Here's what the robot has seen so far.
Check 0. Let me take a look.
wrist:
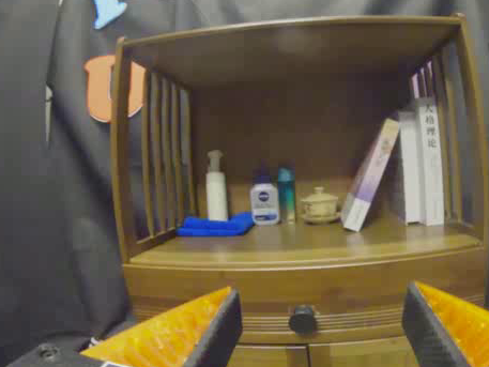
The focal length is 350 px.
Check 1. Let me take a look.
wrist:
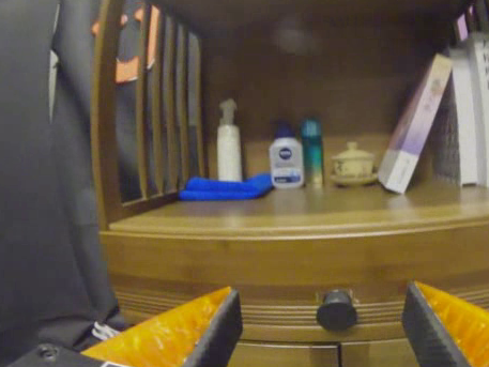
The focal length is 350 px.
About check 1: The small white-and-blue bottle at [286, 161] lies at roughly 62.0 cm from the camera.
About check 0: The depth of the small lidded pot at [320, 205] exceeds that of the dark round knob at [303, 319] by 31.0 cm.
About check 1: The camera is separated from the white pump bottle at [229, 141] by 64.0 cm.
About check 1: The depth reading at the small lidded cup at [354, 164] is 55.8 cm.
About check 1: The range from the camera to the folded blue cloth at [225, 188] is 55.3 cm.
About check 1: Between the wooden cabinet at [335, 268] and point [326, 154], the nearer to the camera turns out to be the wooden cabinet at [335, 268].
